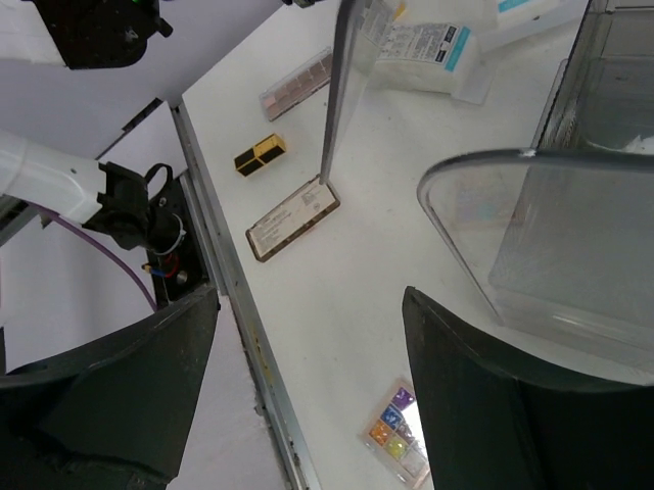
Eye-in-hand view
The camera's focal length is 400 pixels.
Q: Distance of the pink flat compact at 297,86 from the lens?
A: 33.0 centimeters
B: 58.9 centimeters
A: B
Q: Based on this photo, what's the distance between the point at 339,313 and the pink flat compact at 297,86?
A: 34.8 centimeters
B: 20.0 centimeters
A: A
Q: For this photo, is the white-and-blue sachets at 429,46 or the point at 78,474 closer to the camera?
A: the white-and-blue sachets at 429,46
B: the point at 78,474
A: B
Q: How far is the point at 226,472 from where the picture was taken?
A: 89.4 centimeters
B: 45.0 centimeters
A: B
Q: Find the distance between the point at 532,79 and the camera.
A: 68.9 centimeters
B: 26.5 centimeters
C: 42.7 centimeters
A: C
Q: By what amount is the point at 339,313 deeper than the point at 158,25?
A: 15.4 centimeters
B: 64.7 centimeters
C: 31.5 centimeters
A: A
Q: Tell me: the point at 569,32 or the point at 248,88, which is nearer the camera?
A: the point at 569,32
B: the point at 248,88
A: A
